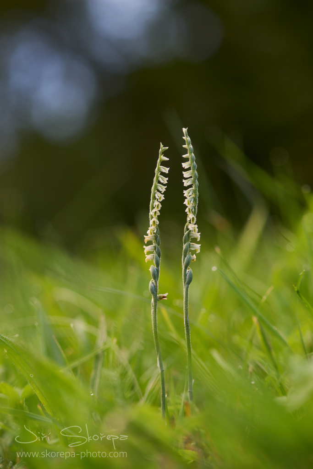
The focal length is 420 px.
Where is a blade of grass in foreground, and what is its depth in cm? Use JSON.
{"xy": [252, 307], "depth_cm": 26.7}
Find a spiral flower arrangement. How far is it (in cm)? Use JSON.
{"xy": [156, 256], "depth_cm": 20.9}
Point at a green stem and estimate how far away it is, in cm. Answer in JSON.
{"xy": [188, 335], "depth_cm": 20.6}
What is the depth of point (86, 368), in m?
0.336
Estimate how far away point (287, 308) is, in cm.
35.6
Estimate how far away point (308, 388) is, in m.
0.173
